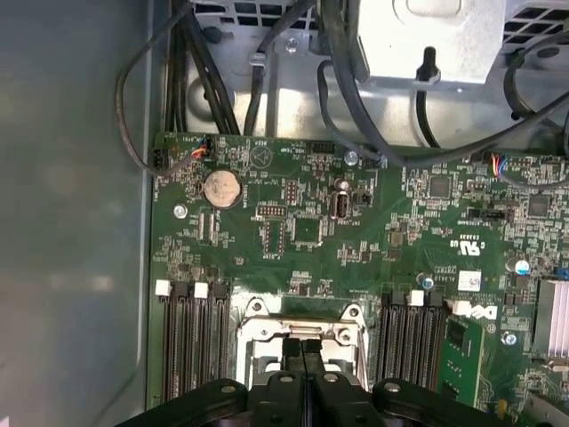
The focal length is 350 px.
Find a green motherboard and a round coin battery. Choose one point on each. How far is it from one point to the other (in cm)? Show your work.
Green motherboard: at (311, 233), depth: about 20.1 cm
Round coin battery: at (222, 189), depth: about 19.3 cm
Difference across the image: about 5.5 cm
Depth difference = 20.1 - 19.3 = 0.8 cm
Distance = sqrt(difference across the image^2 + depth difference^2) = sqrt(5.5^2 + 0.8^2) = 5.6 cm
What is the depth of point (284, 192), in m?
0.199
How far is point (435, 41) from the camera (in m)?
0.115
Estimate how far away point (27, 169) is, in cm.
10.3
